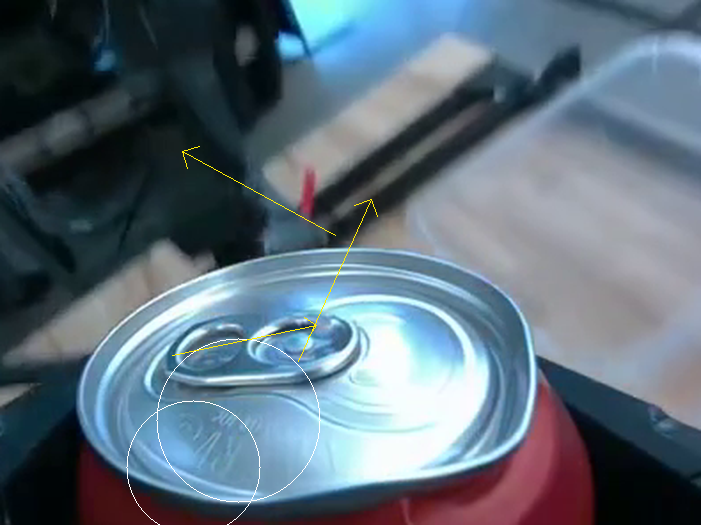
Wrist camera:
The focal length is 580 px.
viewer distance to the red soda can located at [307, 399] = 3 in.
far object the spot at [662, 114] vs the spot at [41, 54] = The spot at [662, 114].
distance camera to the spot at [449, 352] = 3 in.
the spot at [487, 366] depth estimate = 3 in.
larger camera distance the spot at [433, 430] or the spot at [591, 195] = The spot at [591, 195].
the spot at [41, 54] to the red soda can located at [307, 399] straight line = 7 in.
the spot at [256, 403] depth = 3 in.
